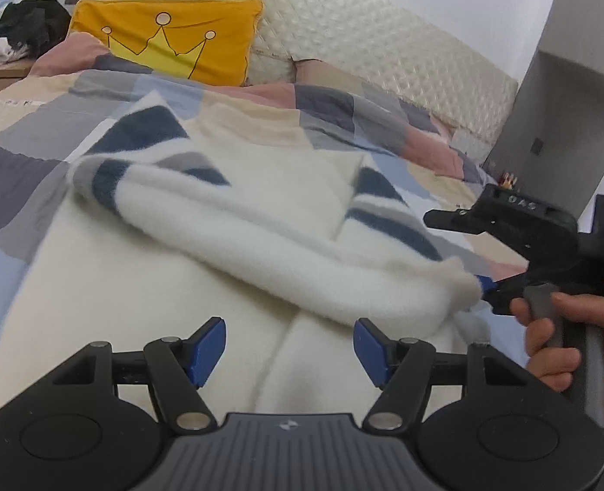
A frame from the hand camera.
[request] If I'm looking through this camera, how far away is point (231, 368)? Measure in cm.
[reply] 20 centimeters
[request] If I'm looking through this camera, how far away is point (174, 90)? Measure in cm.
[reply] 67 centimeters
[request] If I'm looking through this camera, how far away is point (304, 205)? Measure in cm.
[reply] 40 centimeters
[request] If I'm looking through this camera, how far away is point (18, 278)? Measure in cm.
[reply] 20 centimeters
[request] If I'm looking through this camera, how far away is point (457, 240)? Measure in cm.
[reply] 60 centimeters
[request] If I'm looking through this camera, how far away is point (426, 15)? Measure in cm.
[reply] 103 centimeters
